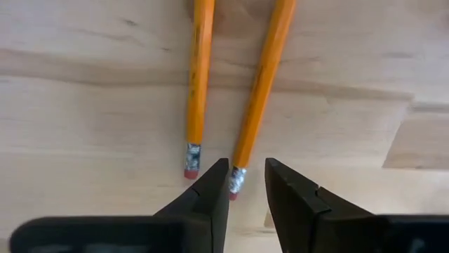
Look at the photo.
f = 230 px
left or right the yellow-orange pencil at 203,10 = Left.
